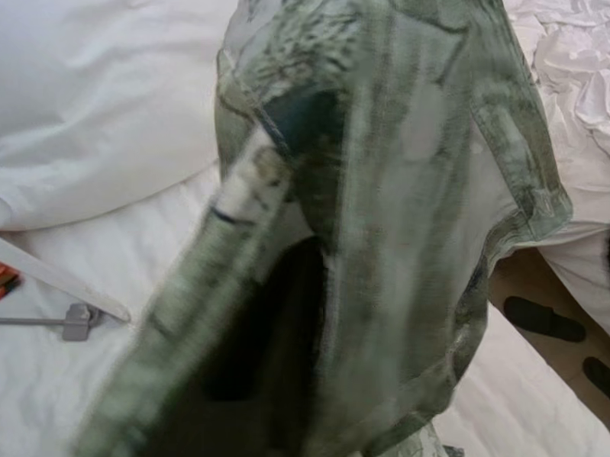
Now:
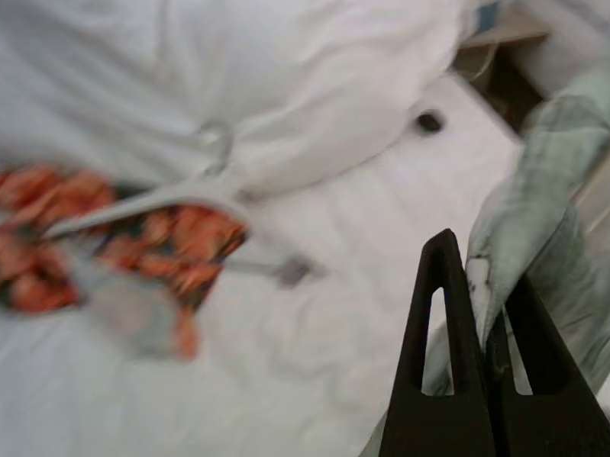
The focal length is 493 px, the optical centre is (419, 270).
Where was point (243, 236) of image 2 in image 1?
[12, 282]
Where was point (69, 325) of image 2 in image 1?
out of view
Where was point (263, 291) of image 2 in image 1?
[39, 347]
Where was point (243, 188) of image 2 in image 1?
[8, 222]
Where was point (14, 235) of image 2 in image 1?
out of view
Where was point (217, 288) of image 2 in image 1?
out of view
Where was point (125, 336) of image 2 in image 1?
out of view
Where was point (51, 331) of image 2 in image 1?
out of view
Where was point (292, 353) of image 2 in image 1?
[74, 424]
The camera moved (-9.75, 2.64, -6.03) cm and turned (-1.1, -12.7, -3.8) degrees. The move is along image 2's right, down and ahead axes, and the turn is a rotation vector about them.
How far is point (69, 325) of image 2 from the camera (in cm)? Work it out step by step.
Same point in image 1: out of view, so can't triangulate
Depth by eye ≈ 71.3 cm
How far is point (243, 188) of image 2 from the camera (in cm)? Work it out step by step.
Same point in image 1: (8, 222)
Lens distortion: small
Without the rotation = (8, 222) rotated by (1.1, 12.7, 3.8) degrees = (169, 199)
Disparity in x = 169 - 243 = -74 px
Pixels from centre = 169 - 419 = -250 px
Depth = (focal length · move right - pixels from centre · move ahead) / disparity = (493 · (-9.75) - (-250) · (-6.03)) / (-74) = (-4806.75 - 1507.5) / (-74) = -6314.25 / (-74) = 85.3 cm
